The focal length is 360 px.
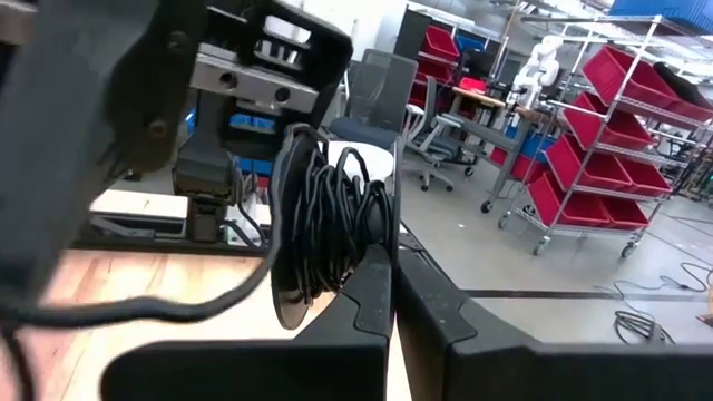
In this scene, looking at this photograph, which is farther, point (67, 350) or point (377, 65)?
point (377, 65)

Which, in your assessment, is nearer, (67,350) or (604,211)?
(67,350)

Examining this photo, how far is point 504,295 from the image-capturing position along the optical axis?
6.945 ft

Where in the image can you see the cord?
(329, 212)

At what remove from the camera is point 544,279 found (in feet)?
8.01

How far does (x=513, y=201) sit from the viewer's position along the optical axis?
10.417 ft

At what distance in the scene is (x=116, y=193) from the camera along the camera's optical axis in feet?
2.00

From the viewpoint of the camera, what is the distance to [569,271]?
2663mm

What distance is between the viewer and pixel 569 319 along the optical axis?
206.6 cm

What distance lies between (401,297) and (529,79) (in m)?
3.44

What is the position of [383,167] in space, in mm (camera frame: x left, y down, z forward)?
(-122, -165, 1737)

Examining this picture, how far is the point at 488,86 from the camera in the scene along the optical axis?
389.9 cm

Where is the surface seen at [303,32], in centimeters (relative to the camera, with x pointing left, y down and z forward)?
(2.2, -6.6, 14.1)

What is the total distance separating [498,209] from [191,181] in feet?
11.05

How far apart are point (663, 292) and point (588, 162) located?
3.876 feet

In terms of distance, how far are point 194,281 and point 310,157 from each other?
1.357ft

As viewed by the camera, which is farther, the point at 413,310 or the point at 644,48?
the point at 644,48

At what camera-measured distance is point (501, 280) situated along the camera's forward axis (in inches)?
89.53
